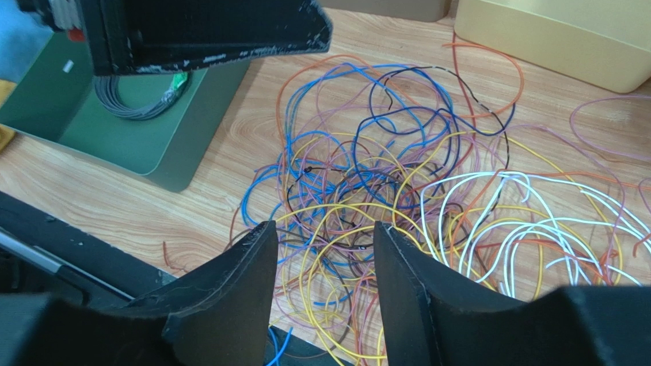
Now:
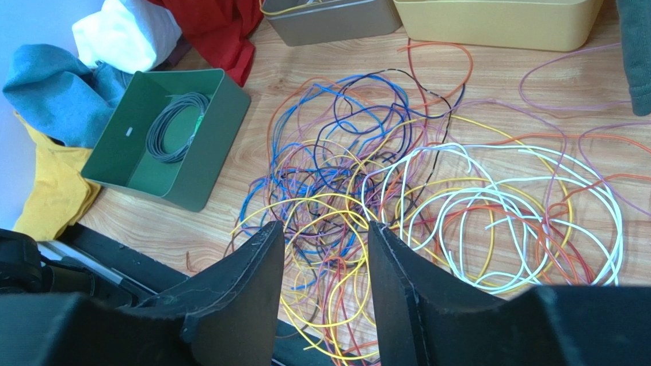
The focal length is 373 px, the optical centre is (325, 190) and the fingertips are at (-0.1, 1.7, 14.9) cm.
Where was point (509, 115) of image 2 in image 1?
[558, 146]
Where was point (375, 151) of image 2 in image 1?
[420, 159]
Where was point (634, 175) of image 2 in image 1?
out of view
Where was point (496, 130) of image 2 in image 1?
[547, 161]
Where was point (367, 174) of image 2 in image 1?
[412, 186]
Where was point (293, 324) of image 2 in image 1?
[321, 346]
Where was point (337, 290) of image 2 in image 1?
[374, 312]
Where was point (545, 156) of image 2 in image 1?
[602, 200]
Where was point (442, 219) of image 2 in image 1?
[492, 247]
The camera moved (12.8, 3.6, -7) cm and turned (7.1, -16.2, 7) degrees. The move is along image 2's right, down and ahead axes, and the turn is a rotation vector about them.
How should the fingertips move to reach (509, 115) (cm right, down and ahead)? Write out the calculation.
Same point in image 1: (558, 146)
Lens distortion: small
Corrected for the turn = (558, 146) rotated by (-7.1, 16.2, -7) degrees = (730, 145)
Shift in x = 730 - 509 = 221 px
Pixels from centre = 730 - 325 = 405 px
Depth = (focal length · move right - pixels from centre · move ahead) / shift = (373 · 12.8 - 405 · (-7)) / 221 = (4774.4 - (-2835)) / 221 = 7609.4 / 221 = 34.4 cm
Right of the camera ≈ 17.1 cm
Down from the camera ≈ -7.0 cm
Offset = (right, down, depth) - fingertips = (17.1, -7.0, 34.4) - (-0.1, 1.7, 14.9) = (17.2, -8.7, 19.5) cm
Would closing now pinch that exact spot? no
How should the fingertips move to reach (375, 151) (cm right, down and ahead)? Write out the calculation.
Same point in image 1: (420, 159)
Lens distortion: small
Corrected for the turn = (420, 159) rotated by (-7.1, 16.2, -7) degrees = (541, 185)
Shift in x = 541 - 375 = 166 px
Pixels from centre = 541 - 325 = 216 px
Depth = (focal length · move right - pixels from centre · move ahead) / shift = (373 · 12.8 - 216 · (-7)) / 166 = (4774.4 - (-1512)) / 166 = 6286.4 / 166 = 37.9 cm
Right of the camera = (x - centre x) · depth / focal length = (375 - 325) · 37.9 / 373 = 5.1 cm
Down from the camera = (y - centre y) · depth / focal length = (151 - 190) · 37.9 / 373 = -4.0 cm
Offset = (right, down, depth) - fingertips = (5.1, -4.0, 37.9) - (-0.1, 1.7, 14.9) = (5.2, -5.7, 23.0) cm
Would closing now pinch that exact spot? no
